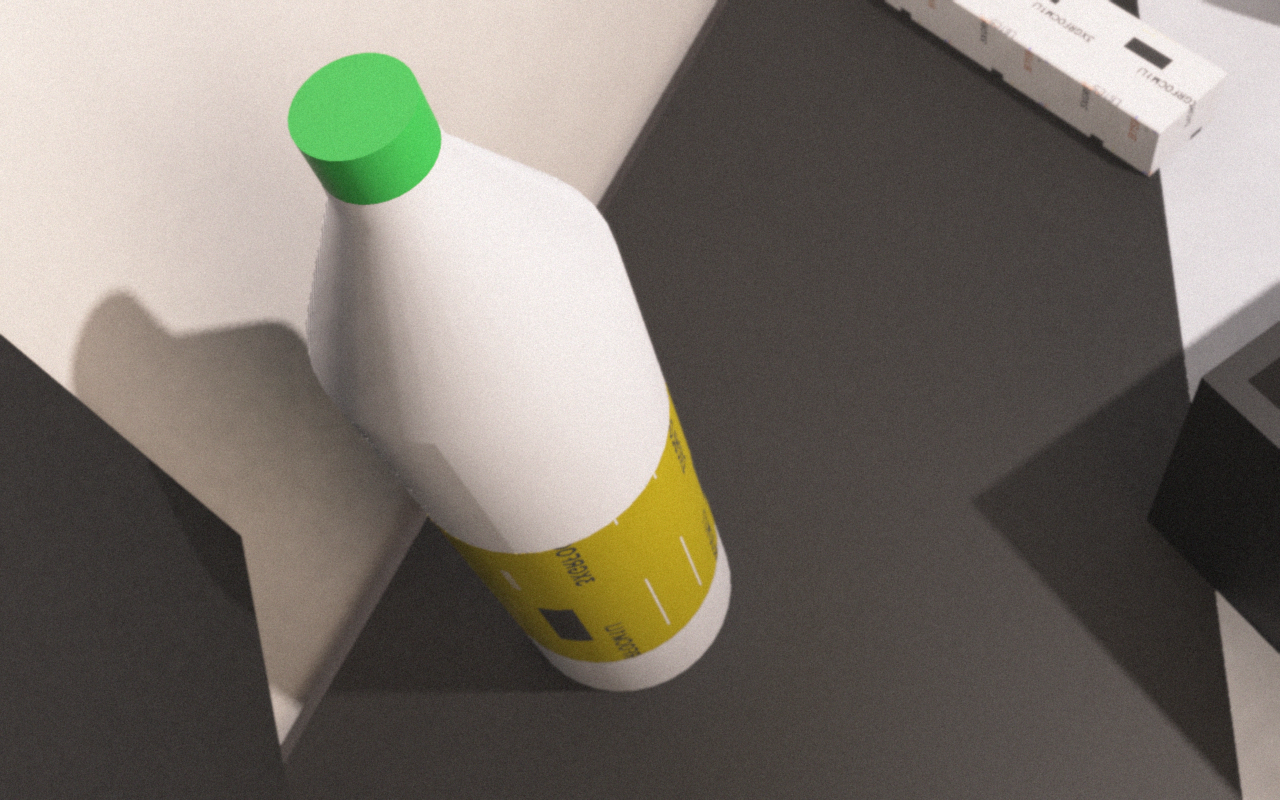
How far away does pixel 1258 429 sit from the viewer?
1.366ft

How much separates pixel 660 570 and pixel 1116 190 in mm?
301

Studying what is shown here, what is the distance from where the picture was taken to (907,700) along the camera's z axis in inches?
20.35

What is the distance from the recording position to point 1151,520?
52.8 centimetres

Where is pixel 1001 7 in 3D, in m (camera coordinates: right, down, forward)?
(0.170, -0.184, 0.625)

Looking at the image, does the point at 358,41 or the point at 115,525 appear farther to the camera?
the point at 358,41

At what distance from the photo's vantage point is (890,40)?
67.0cm

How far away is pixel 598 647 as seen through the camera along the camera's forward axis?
48.8 cm

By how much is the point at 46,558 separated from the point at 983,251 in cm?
41.9

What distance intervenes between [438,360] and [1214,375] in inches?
10.06

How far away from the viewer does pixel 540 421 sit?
34.0 centimetres

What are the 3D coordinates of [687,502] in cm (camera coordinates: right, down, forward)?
(1.6, 3.5, 45.2)

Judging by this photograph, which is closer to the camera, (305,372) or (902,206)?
(305,372)

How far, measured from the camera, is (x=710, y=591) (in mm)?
513

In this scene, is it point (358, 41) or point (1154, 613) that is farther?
point (1154, 613)

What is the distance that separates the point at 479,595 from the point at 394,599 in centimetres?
3.8

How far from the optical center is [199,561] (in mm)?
441

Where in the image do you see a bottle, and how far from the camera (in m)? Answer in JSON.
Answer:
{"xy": [506, 379], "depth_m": 0.329}
